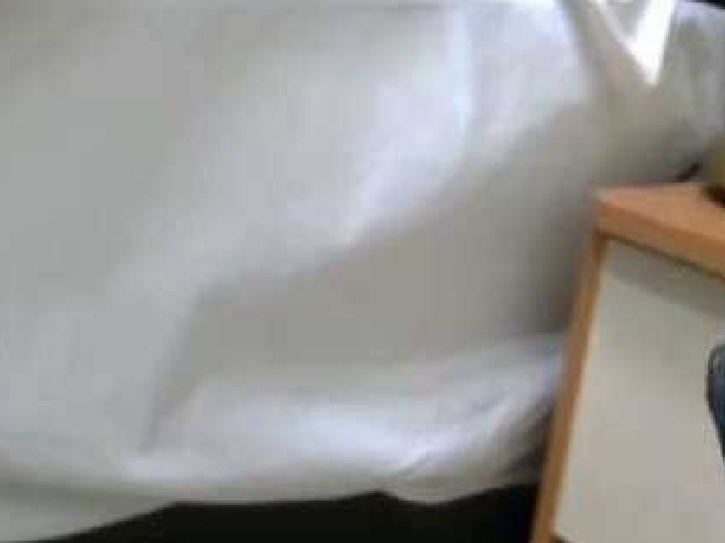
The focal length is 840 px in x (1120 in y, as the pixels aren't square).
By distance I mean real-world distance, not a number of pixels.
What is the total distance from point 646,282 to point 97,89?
0.950ft

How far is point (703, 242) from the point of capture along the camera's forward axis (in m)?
0.429

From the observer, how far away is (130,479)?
0.339 m

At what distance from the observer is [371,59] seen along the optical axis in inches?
16.22

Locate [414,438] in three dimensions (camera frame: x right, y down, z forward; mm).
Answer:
(26, 67, 446)

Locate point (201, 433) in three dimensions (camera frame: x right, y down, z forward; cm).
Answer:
(-7.1, 5.3, 36.0)

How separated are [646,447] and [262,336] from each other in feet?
0.719

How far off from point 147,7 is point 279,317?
0.376 feet

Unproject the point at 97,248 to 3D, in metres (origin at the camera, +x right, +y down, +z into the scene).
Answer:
(-0.105, -0.007, 0.327)

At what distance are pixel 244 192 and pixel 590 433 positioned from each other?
233 mm

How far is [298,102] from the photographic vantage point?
386 mm

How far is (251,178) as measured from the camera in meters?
0.371

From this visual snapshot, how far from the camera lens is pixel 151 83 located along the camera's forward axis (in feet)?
1.116

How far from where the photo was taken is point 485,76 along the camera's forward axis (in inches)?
17.81

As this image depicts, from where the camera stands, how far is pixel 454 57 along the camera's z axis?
44.1 cm

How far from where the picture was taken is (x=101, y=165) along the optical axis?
32.7 cm

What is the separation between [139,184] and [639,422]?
283mm
